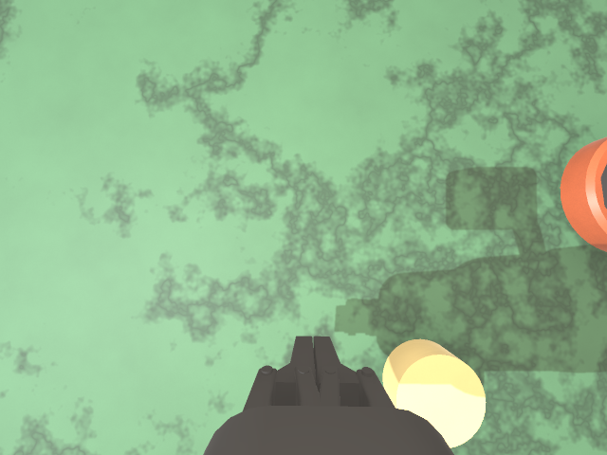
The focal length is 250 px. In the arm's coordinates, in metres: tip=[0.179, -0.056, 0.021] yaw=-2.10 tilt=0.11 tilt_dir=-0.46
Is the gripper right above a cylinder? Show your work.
Cylinder: at (435, 389)
Spot straight below the gripper: (310, 327)
Offset right in the picture ~ 0.076 m
Offset up in the picture ~ -0.027 m
Picture right, in the arm's axes = (cos(yaw), sin(yaw)) = (cos(-2.10), sin(-2.10)) = (-0.505, -0.863)
Picture up, in the arm's axes = (-sin(yaw), cos(yaw)) = (0.863, -0.505)
Move = offset right * picture right + offset up * picture up = 0.076 * (-0.505, -0.863) + (-0.027) * (0.863, -0.505) = (-0.062, -0.052) m
New position = tip + move = (0.179, -0.056) + (-0.062, -0.052) = (0.117, -0.108) m
Distance to move = sqrt((-0.062)**2 + (-0.052)**2) = 0.081 m
Lined up (within 0.02 m)? 0.081 >= 0.02, so no
